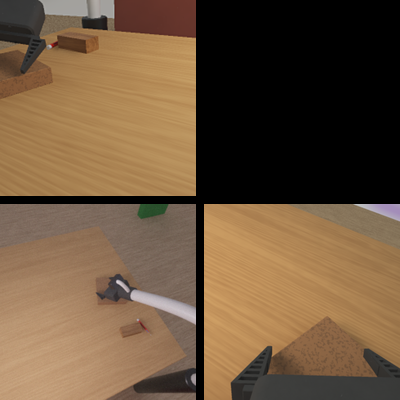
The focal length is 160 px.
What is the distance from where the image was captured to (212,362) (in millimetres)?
186

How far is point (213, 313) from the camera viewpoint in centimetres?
22.8

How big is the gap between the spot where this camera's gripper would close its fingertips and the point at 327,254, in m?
0.292

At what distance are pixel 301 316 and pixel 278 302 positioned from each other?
45 mm

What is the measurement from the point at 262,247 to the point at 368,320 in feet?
0.877

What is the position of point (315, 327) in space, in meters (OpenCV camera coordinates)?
(0.018, 0.034, 0.221)

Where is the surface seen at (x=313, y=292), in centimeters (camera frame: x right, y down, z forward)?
(2.1, -1.7, 30.7)

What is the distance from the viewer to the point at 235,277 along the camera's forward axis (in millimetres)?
286

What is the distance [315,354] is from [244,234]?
0.336 metres

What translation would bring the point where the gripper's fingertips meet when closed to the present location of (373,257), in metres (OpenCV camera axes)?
(0.178, -0.176, 0.277)

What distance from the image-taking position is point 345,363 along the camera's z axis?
197 millimetres

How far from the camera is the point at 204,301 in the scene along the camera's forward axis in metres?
0.238

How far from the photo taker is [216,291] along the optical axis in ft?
0.836

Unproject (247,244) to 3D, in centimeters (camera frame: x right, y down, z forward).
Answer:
(-12.5, -13.1, 36.3)

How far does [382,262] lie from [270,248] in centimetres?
29.5

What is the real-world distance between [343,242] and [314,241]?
92 millimetres

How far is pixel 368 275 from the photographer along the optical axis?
390 millimetres

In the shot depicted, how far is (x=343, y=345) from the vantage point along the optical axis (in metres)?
0.213

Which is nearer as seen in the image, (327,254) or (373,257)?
(327,254)

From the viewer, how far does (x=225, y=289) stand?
26.2 cm

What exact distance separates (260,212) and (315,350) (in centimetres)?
46.3
